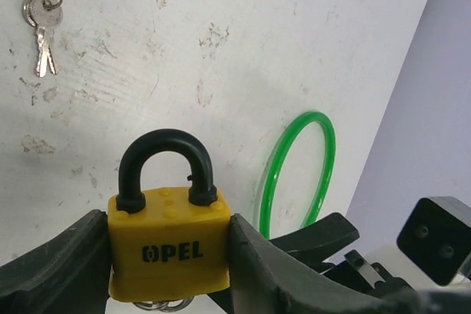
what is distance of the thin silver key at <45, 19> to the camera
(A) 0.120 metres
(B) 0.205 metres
(B) 0.205 metres
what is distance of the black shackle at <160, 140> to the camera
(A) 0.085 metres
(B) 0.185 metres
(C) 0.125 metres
(C) 0.125 metres
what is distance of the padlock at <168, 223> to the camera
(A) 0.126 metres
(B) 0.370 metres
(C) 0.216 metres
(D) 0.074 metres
(A) 0.126 metres
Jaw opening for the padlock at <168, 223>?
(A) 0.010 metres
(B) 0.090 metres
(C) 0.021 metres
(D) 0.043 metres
(D) 0.043 metres
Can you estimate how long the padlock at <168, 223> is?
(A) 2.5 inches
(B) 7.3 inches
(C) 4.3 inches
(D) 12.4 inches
(A) 2.5 inches
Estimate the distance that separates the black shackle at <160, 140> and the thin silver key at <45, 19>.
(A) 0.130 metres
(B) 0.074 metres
(A) 0.130 metres
